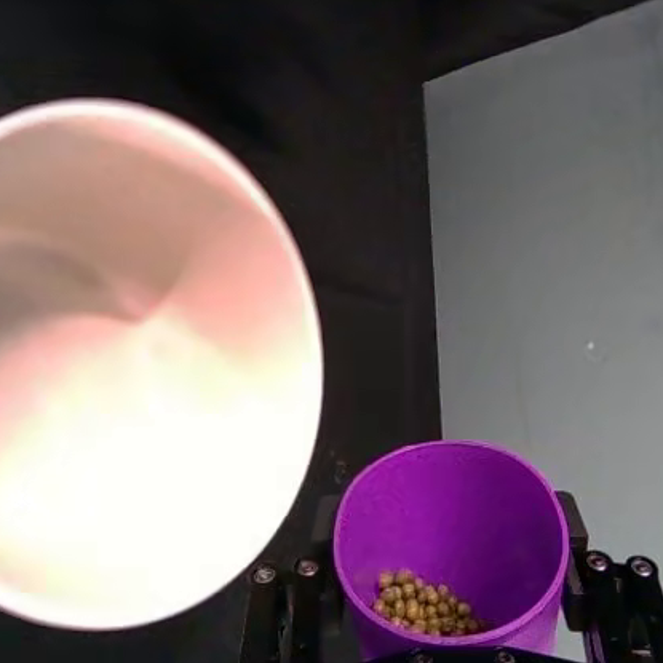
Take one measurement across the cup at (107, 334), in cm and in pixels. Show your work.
Real size ≈ 12.9 cm
Edge pixels: (107, 101), (107, 628)
Apparent size = 628 - 101 = 527 px
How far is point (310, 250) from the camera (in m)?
0.358
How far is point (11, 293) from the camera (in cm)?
19.5
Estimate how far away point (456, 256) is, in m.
0.819
